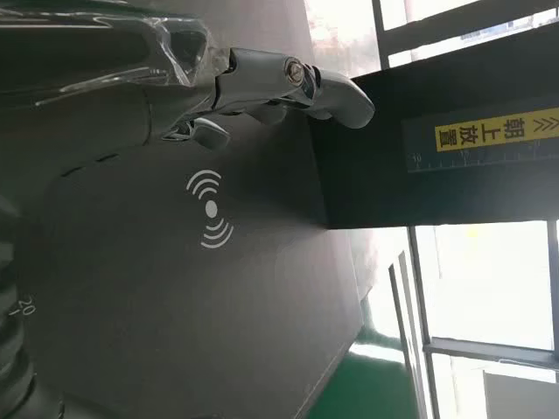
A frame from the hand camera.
Question: Given point (x=558, y=106) and point (x=430, y=198), return the one closer to the camera. Reply in plain English.
Answer: From the camera's viewpoint, the closer of point (x=558, y=106) and point (x=430, y=198) is point (x=558, y=106).

Question: Can you tell how far point (x=461, y=88) is from the camera? Reply in plain English.
Answer: The scene depth at point (x=461, y=88) is 31.3 centimetres.

Question: Which is farther away in this picture, point (x=387, y=133) or point (x=49, y=283)? Reply in plain English.
Answer: Looking at point (x=387, y=133) and point (x=49, y=283), the one further back is point (x=387, y=133).

Question: how far is point (x=406, y=204) from point (x=558, y=106) in real life
Reply in plain English.
Answer: The distance from point (x=558, y=106) to point (x=406, y=204) is 14.0 centimetres.

Question: At what distance from the camera does point (x=406, y=204) appear? Reply in plain English.
Answer: In camera coordinates, point (x=406, y=204) has a depth of 36.5 centimetres.

Question: Could you estimate how far point (x=70, y=265) is from the camera? Reply in plain English.
Answer: From where the picture was taken, point (x=70, y=265) is about 17.3 centimetres away.

